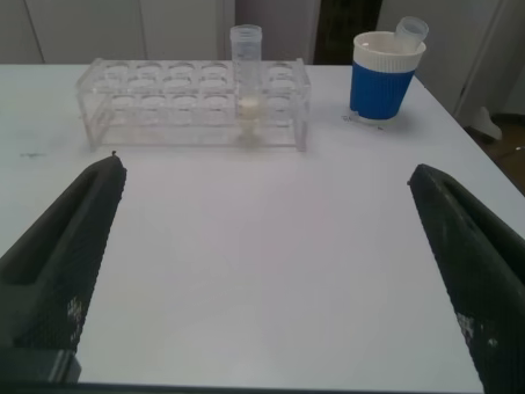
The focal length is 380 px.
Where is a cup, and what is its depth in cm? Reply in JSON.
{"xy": [384, 65], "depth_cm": 40.3}
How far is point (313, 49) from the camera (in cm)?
121.9
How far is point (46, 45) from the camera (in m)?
1.369
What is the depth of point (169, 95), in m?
0.393
